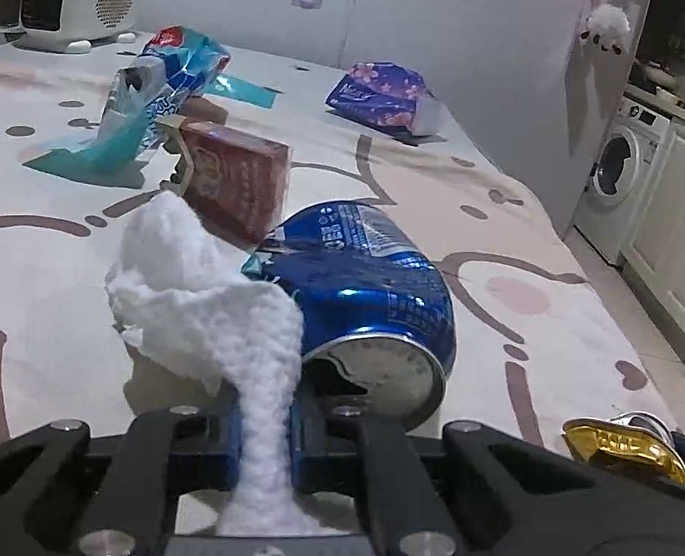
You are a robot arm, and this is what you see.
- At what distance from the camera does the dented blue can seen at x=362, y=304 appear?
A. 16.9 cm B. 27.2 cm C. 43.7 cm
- A.
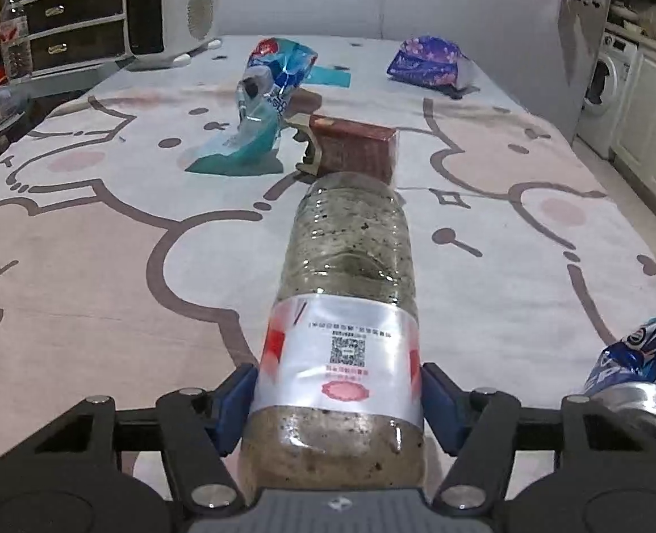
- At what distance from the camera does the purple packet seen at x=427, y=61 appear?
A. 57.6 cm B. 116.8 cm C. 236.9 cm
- A.
